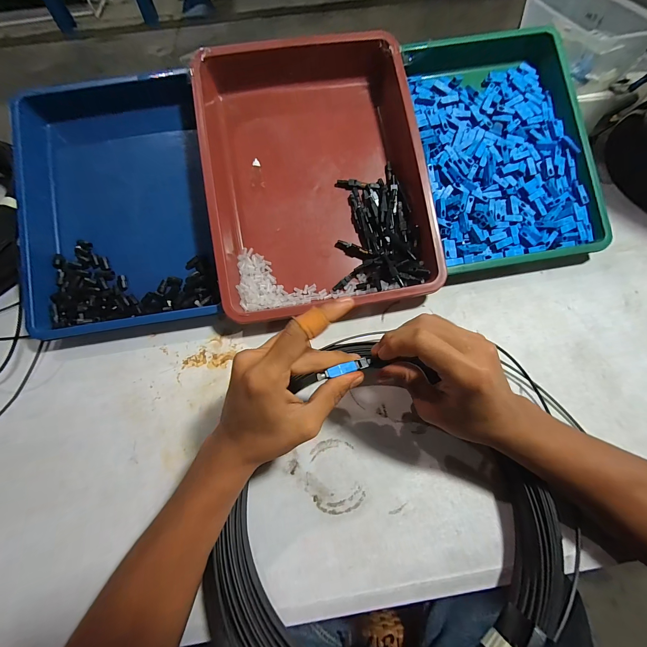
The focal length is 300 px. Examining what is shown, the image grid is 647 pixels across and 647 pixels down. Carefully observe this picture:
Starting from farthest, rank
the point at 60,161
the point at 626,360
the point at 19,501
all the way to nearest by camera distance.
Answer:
the point at 60,161, the point at 626,360, the point at 19,501

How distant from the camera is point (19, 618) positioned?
0.248 metres

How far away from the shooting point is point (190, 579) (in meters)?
0.219

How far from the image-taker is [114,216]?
0.397 meters

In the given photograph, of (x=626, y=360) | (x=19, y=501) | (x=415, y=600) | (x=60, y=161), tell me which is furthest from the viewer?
(x=60, y=161)

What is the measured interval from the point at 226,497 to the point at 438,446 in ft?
0.669

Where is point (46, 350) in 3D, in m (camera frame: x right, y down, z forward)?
(-0.339, 0.033, 0.369)

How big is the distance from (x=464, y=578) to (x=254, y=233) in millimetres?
422

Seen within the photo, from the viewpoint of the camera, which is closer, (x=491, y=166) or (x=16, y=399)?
(x=16, y=399)

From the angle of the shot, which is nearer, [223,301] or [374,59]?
[223,301]

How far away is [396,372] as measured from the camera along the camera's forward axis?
26.2 centimetres

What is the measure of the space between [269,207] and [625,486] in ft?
1.466

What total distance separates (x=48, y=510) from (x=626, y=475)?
0.497m

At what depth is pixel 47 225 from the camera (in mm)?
385

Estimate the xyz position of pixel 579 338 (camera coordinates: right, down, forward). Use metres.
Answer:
(0.300, 0.018, 0.353)

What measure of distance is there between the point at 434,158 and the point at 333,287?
0.733 feet

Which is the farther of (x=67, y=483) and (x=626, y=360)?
(x=626, y=360)

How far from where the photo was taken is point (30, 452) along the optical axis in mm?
316

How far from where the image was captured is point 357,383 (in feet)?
0.811

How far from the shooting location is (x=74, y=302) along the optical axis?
1.231 feet

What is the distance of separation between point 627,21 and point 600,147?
15.7 centimetres

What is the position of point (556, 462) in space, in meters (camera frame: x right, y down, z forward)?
(0.179, 0.106, 0.232)

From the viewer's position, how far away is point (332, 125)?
16.60 inches
